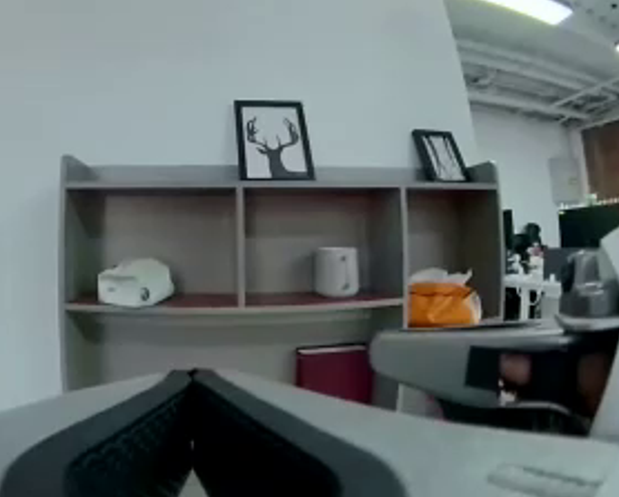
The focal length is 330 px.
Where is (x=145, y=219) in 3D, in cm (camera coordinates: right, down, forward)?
(-32.5, -5.5, 61.8)

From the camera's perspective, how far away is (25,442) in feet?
0.169

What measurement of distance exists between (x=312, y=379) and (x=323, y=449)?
0.670m

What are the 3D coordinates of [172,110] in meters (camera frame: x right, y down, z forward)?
(-0.278, -0.294, 0.628)

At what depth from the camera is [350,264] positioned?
65.1cm

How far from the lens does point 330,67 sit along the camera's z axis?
749 millimetres

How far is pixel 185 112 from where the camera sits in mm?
638

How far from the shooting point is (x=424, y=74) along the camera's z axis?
32.99 inches

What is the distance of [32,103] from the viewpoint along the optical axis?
1.703 ft

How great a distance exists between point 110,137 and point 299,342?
1.963ft

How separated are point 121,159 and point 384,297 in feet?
1.944

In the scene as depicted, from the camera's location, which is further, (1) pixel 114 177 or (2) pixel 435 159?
(2) pixel 435 159

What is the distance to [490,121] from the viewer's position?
13.383ft

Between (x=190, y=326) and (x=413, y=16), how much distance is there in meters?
0.980

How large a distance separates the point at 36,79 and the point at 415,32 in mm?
975

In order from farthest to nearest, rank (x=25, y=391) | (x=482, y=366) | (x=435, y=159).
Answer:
(x=435, y=159) → (x=25, y=391) → (x=482, y=366)

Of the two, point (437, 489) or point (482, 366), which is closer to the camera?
point (437, 489)

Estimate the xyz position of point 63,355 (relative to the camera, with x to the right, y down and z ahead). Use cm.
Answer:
(-39.8, 19.6, 45.7)

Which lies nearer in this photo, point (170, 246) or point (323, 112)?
point (170, 246)

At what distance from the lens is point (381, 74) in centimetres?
79.4

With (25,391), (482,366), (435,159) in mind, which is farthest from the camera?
(435,159)

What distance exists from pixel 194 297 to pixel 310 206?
1.012 ft

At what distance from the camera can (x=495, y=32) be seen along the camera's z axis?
280.9 centimetres
